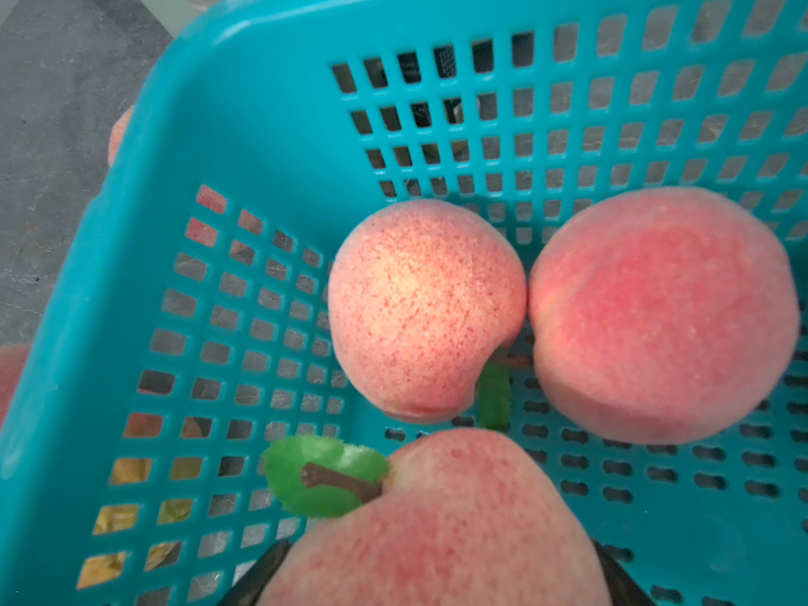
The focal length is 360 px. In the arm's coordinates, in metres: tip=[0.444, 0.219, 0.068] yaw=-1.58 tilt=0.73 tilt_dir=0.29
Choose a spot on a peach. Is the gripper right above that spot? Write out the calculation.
Peach: pixel (429, 280)
Going straight down, the gripper lands at: (436, 521)
Offset right in the picture ≈ -0.001 m
Offset up in the picture ≈ 0.060 m
Picture right, in the arm's axes = (cos(yaw), sin(yaw)) = (cos(-1.58), sin(-1.58)) = (-0.009, -1.000)
Picture up, in the arm's axes = (-sin(yaw), cos(yaw)) = (1.000, -0.009)
Move = offset right × picture right + offset up × picture up = -0.001 × (-0.009, -1.000) + 0.060 × (1.000, -0.009) = (0.060, 0.000) m
Goal = tip + move = (0.444, 0.219) + (0.060, 0.000) = (0.504, 0.219) m
Distance to move = √(0.060² + 0.000²) = 0.060 m
Lined up (within 0.02 m)? 0.060 ≥ 0.02, so no
